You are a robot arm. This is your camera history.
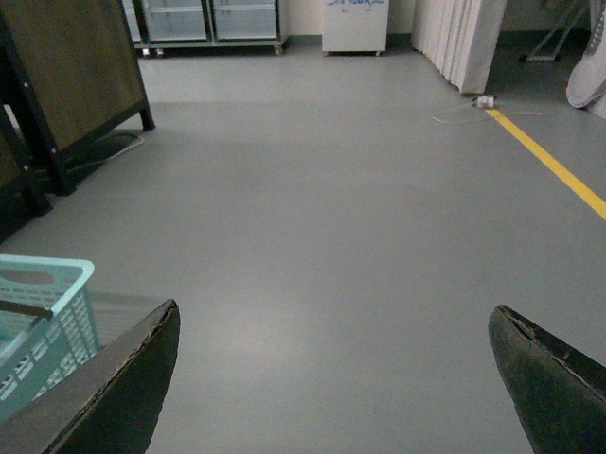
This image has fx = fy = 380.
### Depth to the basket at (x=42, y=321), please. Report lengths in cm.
The camera is separated from the basket at (x=42, y=321) by 53.5 cm.

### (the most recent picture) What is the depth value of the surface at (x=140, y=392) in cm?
Seen from the camera, the surface at (x=140, y=392) lies at a depth of 7.9 cm.

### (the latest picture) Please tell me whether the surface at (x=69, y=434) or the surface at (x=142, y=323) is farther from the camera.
Comparing the surface at (x=69, y=434) with the surface at (x=142, y=323), the object at greater depth is the surface at (x=142, y=323).

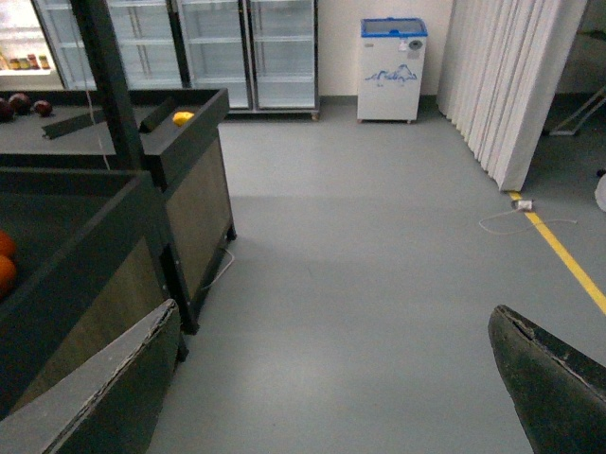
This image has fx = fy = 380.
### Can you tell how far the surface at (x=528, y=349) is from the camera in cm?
The estimated depth of the surface at (x=528, y=349) from the camera is 8.3 cm.

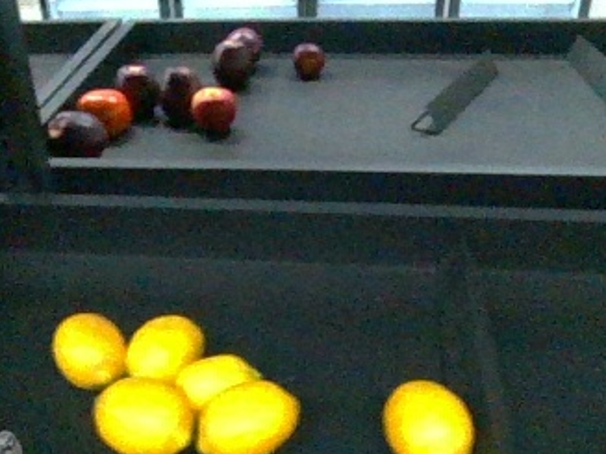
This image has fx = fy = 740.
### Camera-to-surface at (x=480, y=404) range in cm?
The camera sees the surface at (x=480, y=404) at a depth of 58.9 cm.

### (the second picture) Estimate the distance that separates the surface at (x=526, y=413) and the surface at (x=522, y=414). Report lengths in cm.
A straight line from the surface at (x=526, y=413) to the surface at (x=522, y=414) would be 0.2 cm long.

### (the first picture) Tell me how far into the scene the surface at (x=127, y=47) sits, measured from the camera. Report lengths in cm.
The camera depth at the surface at (x=127, y=47) is 159.4 cm.

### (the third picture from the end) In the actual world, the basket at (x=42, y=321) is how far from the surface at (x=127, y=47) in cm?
The 3D distance between the basket at (x=42, y=321) and the surface at (x=127, y=47) comes to 144.9 cm.

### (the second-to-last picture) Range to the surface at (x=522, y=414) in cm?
The z-distance from the camera to the surface at (x=522, y=414) is 8.7 cm.

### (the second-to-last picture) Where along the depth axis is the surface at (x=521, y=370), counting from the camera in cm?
The surface at (x=521, y=370) sits 8.6 cm from the camera.

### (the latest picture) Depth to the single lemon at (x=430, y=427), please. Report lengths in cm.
The single lemon at (x=430, y=427) appears at a camera distance of 58.3 cm.

